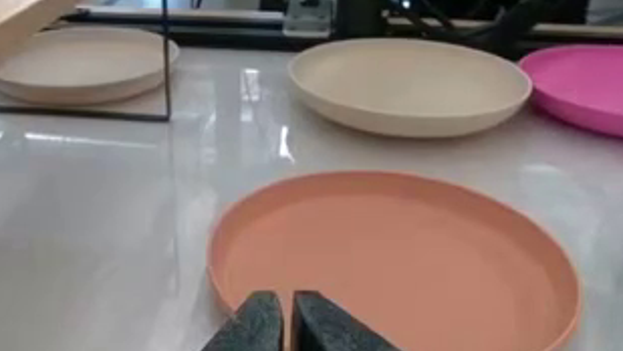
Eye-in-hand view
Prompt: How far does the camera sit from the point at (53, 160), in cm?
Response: 47.6 cm

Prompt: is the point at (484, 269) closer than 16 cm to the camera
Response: No

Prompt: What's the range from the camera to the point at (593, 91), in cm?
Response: 63.5 cm

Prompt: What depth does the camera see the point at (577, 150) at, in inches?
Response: 21.0 in

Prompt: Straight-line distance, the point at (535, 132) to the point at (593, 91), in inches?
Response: 4.4 in

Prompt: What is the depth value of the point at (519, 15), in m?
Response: 0.749 m

